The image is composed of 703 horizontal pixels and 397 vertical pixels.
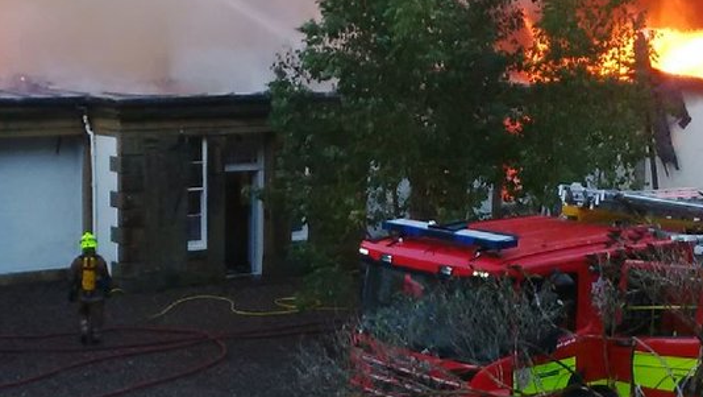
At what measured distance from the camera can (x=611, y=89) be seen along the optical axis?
44.1 feet

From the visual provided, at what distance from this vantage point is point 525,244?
9847 mm

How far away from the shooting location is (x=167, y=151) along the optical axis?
712 inches

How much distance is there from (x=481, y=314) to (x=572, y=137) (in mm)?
4773

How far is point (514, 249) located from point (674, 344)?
148cm

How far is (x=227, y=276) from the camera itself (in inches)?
757

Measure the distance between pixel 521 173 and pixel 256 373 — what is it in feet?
12.3

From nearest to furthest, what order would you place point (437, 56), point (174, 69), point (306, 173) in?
point (437, 56) → point (306, 173) → point (174, 69)

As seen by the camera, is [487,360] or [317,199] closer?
[487,360]

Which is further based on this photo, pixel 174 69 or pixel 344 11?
pixel 174 69

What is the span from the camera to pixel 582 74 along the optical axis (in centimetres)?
1315

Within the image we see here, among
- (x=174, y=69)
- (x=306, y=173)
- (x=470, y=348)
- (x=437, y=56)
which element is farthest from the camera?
(x=174, y=69)

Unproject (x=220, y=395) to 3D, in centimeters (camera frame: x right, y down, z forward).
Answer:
(-140, 210, 1286)

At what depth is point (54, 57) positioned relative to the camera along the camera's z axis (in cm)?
2283

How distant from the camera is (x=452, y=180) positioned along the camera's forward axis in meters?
13.4

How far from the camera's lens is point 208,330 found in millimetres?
15798

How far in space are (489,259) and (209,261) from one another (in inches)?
400

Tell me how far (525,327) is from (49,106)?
35.0 ft

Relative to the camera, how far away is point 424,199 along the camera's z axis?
13.4 m

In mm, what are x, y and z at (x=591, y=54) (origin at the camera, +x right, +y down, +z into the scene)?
(2601, -1558, 13229)

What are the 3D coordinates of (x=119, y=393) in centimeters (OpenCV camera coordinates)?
(-247, 207, 1272)

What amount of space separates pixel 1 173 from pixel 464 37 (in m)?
8.37

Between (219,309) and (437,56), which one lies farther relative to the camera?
(219,309)
